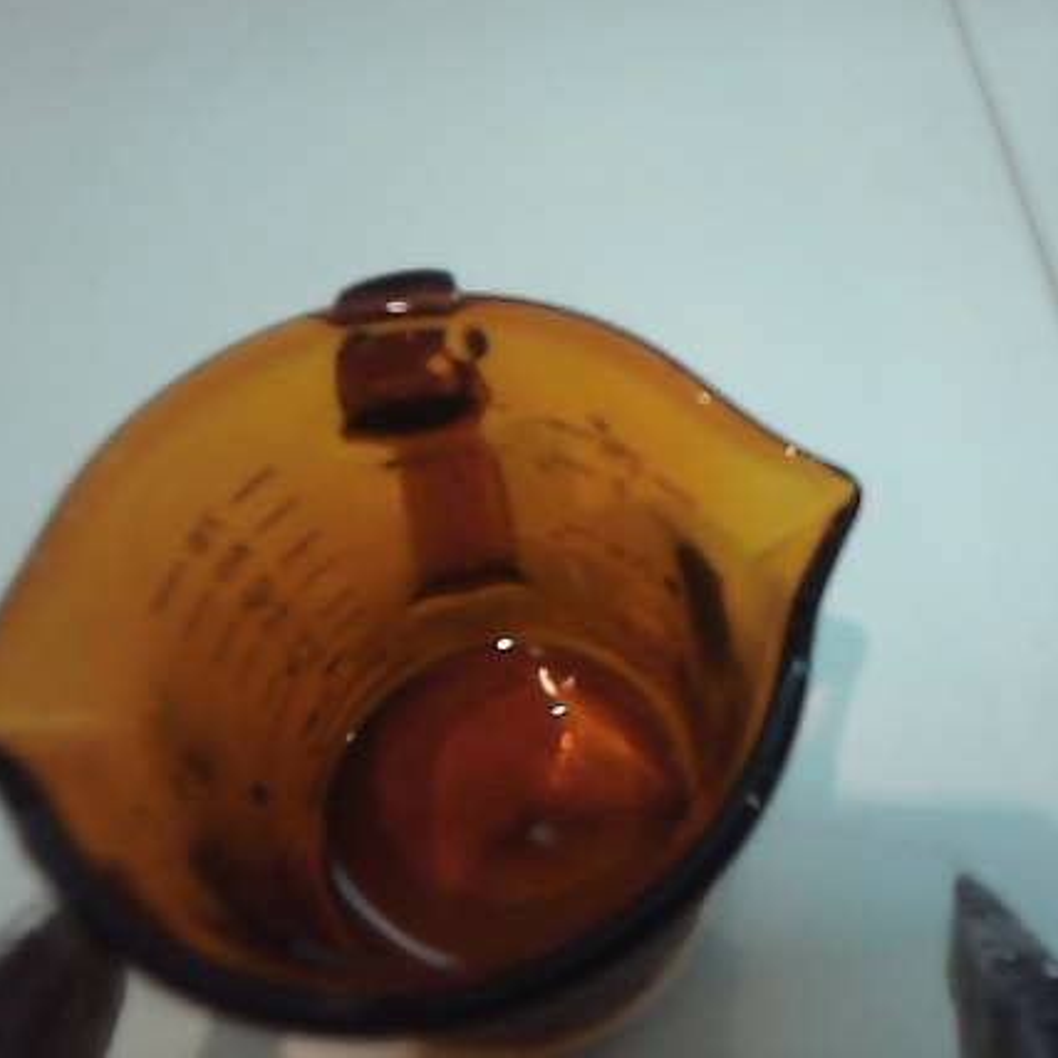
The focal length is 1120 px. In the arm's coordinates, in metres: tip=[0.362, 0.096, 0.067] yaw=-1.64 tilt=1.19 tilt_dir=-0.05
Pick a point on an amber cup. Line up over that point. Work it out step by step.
Amber cup: at (429, 662)
Going straight down, the gripper lands at: (571, 988)
Offset right in the image ≈ -0.020 m
Offset up in the image ≈ 0.038 m
Image right, in the arm's axes = (cos(yaw), sin(yaw)) = (cos(-1.64), sin(-1.64)) = (-0.069, -0.998)
Image up, in the arm's axes = (-sin(yaw), cos(yaw)) = (0.998, -0.069)
Move = offset right · image right + offset up · image up = -0.020 · (-0.069, -0.998) + 0.038 · (0.998, -0.069) = (0.039, 0.017) m
New position = tip + move = (0.362, 0.096) + (0.039, 0.017) = (0.401, 0.113) m
Distance to move = √(0.039² + 0.017²) = 0.043 m
Lined up before the move (within 0.02 m)? 0.043 ≥ 0.02, so no
